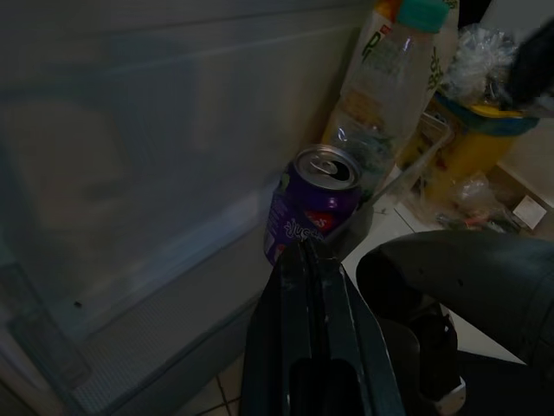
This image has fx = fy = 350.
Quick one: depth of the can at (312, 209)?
~24.3 centimetres
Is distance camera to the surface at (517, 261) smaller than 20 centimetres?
No
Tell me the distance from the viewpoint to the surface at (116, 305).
~30.5 centimetres
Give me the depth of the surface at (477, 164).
~89.3 centimetres
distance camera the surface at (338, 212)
~24.3 centimetres
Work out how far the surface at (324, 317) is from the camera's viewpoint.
~7.2 centimetres
